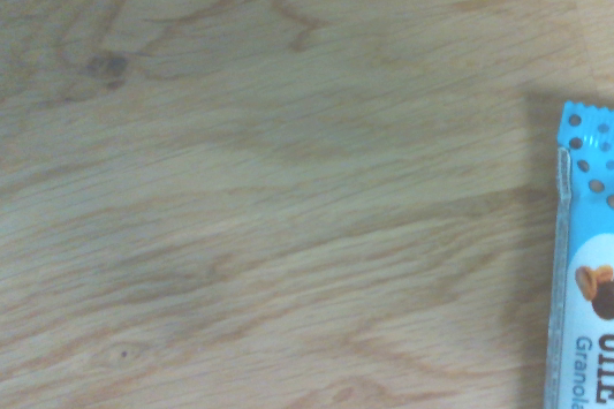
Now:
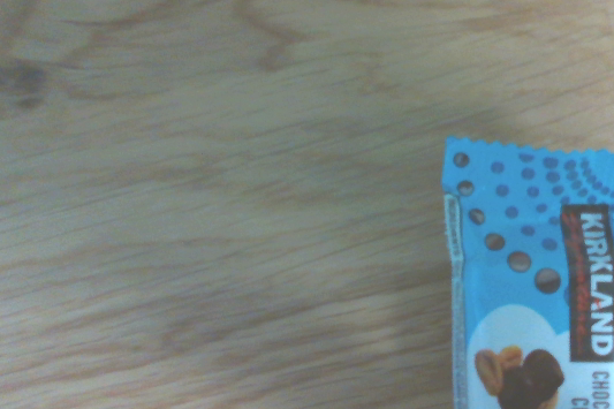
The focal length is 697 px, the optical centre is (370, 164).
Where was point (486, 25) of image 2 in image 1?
[467, 7]
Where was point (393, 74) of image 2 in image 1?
[391, 51]
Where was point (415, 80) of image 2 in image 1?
[409, 54]
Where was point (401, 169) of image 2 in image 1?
[400, 127]
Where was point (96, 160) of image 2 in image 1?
[163, 128]
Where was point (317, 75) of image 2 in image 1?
[330, 54]
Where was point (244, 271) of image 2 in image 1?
[279, 211]
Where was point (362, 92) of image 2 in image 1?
[367, 67]
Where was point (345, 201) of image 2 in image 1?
[355, 154]
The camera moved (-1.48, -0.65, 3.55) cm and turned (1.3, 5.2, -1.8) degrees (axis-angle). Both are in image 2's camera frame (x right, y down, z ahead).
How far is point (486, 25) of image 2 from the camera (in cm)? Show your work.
In image 1: (467, 7)
Lens distortion: small
Corrected for the turn = (467, 7) rotated by (-1.3, -5.2, 1.8) degrees = (407, 27)
Parallax in x = 407 - 486 = -79 px
Pixels from centre = 407 - 370 = 37 px
Depth = (focal length × move right - pixels from centre × move ahead) / parallax = (697 × (-1.48) - 37 × 3.55) / (-79) = (-1031.56 - 131.35) / (-79) = -1162.91 / (-79) = 14.7 cm
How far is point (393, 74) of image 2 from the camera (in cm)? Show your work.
In image 1: (391, 51)
Lens distortion: small
Corrected for the turn = (391, 51) rotated by (-1.3, -5.2, 1.8) degrees = (331, 67)
Parallax in x = 331 - 393 = -62 px
Pixels from centre = 331 - 370 = -39 px
Depth = (focal length × move right - pixels from centre × move ahead) / parallax = (697 × (-1.48) - (-39) × 3.55) / (-62) = (-1031.56 - (-138.45)) / (-62) = -893.11 / (-62) = 14.4 cm
